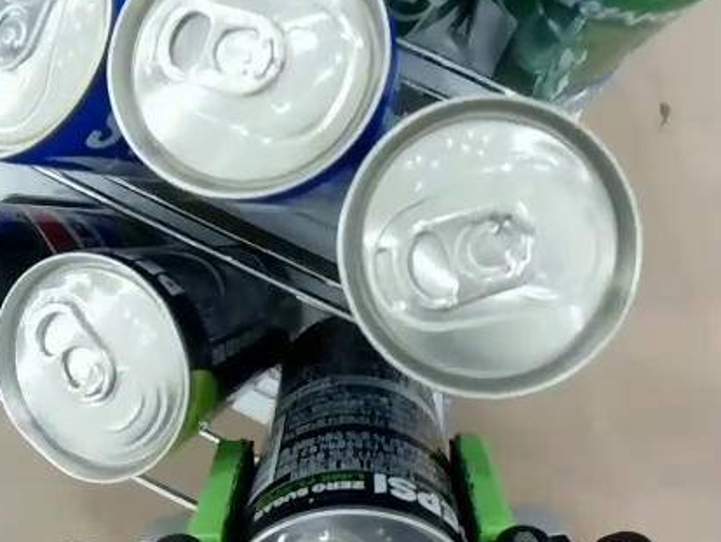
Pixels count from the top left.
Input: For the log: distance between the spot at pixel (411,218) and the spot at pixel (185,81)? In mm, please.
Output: about 48 mm
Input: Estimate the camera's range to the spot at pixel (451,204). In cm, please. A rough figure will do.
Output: about 10 cm
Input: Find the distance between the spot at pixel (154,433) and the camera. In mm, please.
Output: about 129 mm
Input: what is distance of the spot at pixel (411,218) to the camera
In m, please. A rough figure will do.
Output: about 0.10 m
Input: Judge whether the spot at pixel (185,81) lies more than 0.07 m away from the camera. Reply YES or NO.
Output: YES
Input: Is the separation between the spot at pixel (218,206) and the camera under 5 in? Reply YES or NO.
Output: NO
